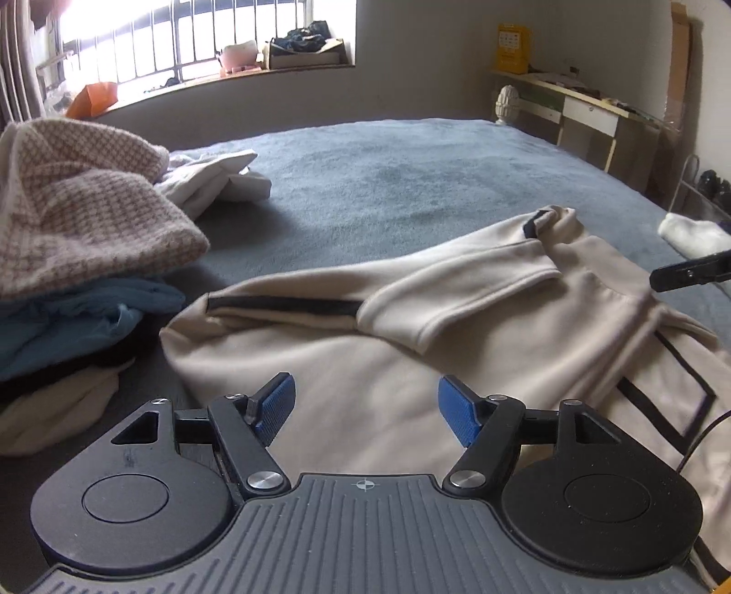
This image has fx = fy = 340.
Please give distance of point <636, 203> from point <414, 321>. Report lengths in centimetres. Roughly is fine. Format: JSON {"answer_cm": 67}
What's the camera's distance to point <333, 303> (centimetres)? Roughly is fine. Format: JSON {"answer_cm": 26}
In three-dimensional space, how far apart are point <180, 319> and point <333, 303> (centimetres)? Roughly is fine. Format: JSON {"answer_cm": 12}
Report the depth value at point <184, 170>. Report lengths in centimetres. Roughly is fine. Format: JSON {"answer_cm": 39}
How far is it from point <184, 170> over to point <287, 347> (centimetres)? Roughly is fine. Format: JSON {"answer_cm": 32}
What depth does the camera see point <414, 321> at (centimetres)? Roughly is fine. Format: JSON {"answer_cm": 24}
